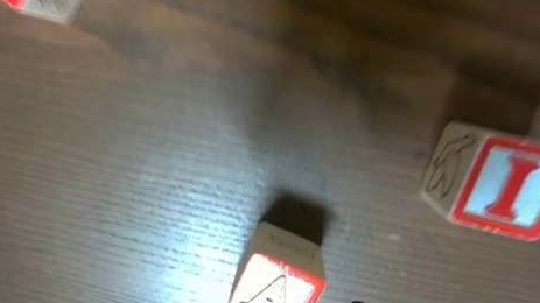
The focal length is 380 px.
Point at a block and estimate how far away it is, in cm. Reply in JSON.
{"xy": [499, 176], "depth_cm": 11.7}
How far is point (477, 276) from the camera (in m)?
0.159
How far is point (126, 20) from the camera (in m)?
0.145
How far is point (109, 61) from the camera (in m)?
0.151
